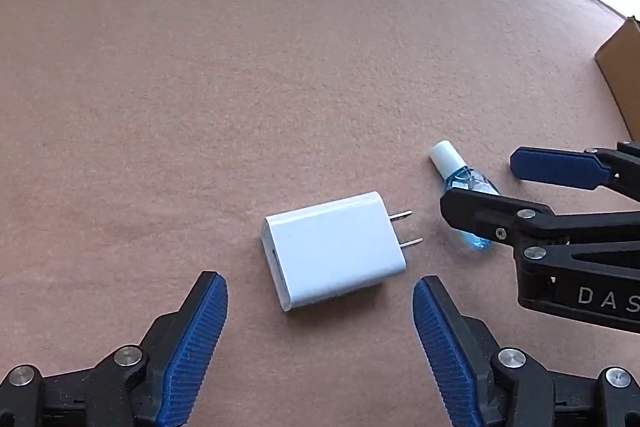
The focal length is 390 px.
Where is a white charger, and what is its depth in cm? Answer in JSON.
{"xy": [334, 250], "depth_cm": 14.3}
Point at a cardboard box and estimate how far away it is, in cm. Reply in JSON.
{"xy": [639, 82], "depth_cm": 26.2}
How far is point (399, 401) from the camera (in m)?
0.14
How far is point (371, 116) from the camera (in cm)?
19.7
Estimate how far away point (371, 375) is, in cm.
14.1
